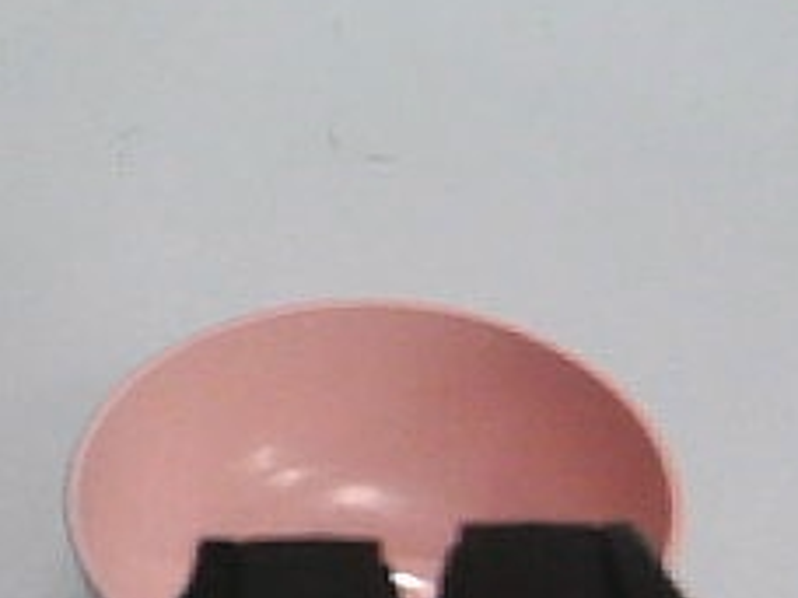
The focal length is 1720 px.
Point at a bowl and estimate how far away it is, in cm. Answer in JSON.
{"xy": [393, 424], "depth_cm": 44.0}
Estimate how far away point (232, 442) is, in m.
0.416
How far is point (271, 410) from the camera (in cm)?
42.6
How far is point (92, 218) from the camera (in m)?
0.571
